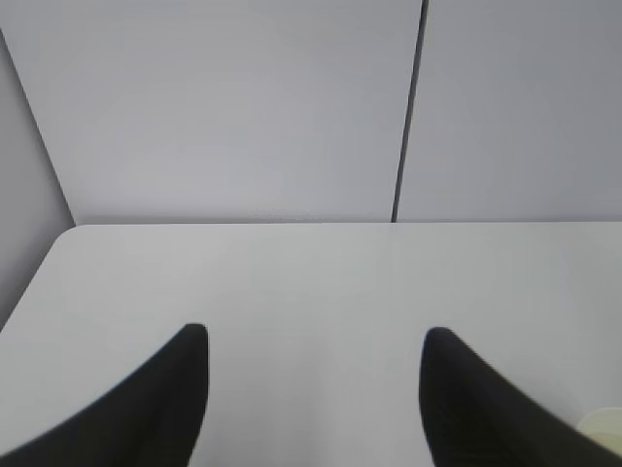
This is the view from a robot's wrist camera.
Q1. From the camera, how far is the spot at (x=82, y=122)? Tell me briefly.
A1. Roughly 499 millimeters from the viewpoint.

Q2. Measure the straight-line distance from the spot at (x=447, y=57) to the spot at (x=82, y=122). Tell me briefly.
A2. Somewhere around 372 millimeters.

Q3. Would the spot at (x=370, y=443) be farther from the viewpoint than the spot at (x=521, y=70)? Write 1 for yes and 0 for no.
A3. 0

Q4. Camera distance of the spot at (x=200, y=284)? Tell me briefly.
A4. 497 millimeters, roughly.

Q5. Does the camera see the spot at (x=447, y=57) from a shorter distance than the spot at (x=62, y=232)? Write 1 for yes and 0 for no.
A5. 1

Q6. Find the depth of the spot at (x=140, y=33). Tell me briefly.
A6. Estimated at 443 millimeters.

